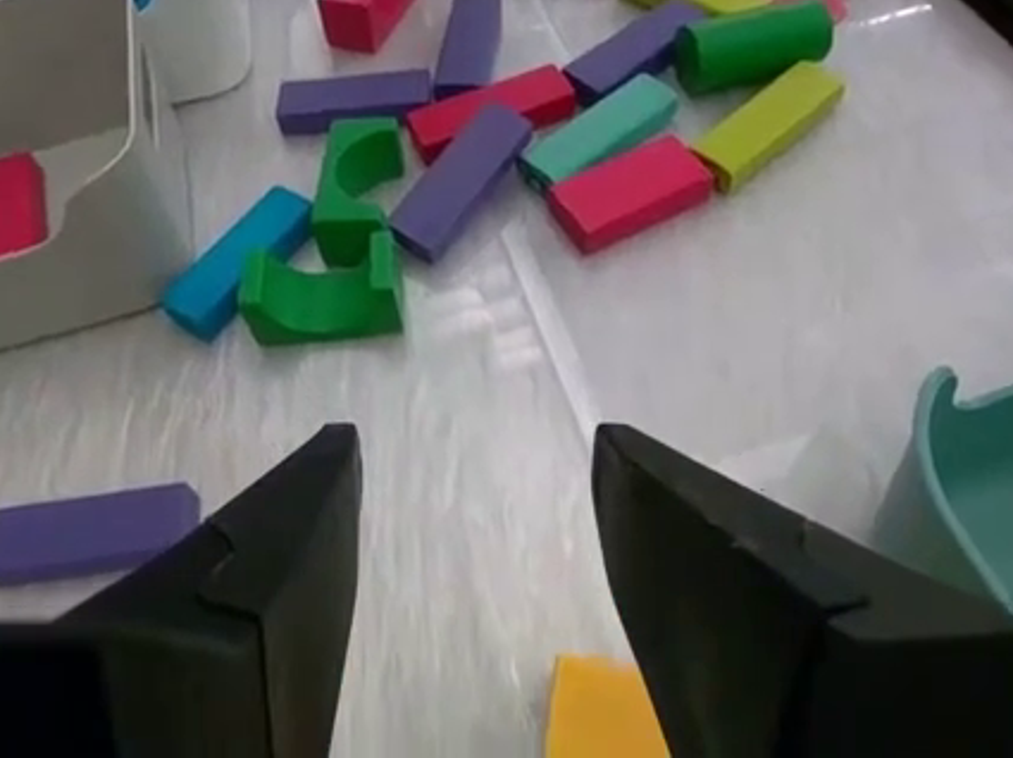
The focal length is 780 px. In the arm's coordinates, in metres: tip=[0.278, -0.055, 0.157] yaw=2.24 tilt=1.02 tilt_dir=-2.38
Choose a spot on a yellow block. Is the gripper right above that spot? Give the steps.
Yellow block: at (606, 706)
Where the gripper would land: (505, 707)
Offset right in the picture ≈ 0.028 m
Offset up in the picture ≈ -0.003 m
Picture right, in the arm's axes = (cos(yaw), sin(yaw)) = (cos(2.24), sin(2.24)) = (-0.620, 0.784)
Picture up, in the arm's axes = (-sin(yaw), cos(yaw)) = (-0.784, -0.620)
Move = offset right × picture right + offset up × picture up = 0.028 × (-0.620, 0.784) + (-0.003) × (-0.784, -0.620) = (-0.015, 0.024) m
New position = tip + move = (0.278, -0.055) + (-0.015, 0.024) = (0.263, -0.031) m
Distance to move = √((-0.015)² + 0.024²) = 0.028 m
Lined up (within 0.02 m)? 0.028 ≥ 0.02, so no
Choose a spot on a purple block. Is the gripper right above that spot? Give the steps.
Purple block: at (84, 537)
Where the gripper would land: (505, 707)
Offset right in the picture ≈ -0.139 m
Offset up in the picture ≈ 0.054 m
Picture right, in the arm's axes = (cos(yaw), sin(yaw)) = (cos(2.24), sin(2.24)) = (-0.620, 0.784)
Picture up, in the arm's axes = (-sin(yaw), cos(yaw)) = (-0.784, -0.620)
Move = offset right × picture right + offset up × picture up = -0.139 × (-0.620, 0.784) + 0.054 × (-0.784, -0.620) = (0.044, -0.142) m
New position = tip + move = (0.278, -0.055) + (0.044, -0.142) = (0.322, -0.197) m
Distance to move = √(0.044² + (-0.142)²) = 0.149 m
Lined up (within 0.02 m)? 0.149 ≥ 0.02, so no
